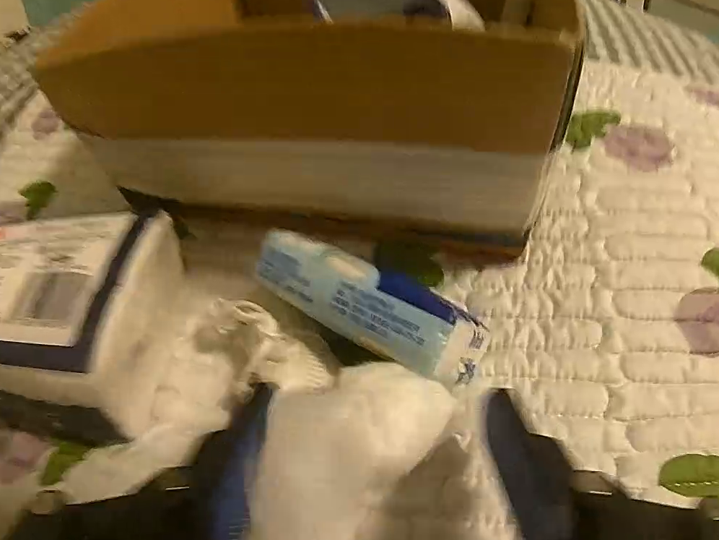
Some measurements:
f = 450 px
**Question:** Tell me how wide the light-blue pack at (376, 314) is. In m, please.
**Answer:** about 0.023 metres

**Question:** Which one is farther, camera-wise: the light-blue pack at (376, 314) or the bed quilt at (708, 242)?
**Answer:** the bed quilt

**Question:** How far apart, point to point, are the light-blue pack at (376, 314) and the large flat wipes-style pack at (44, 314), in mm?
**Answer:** about 108 millimetres

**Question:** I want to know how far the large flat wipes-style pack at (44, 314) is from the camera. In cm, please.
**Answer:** about 11.3 centimetres

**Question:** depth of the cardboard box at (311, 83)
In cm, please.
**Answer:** about 12.5 centimetres

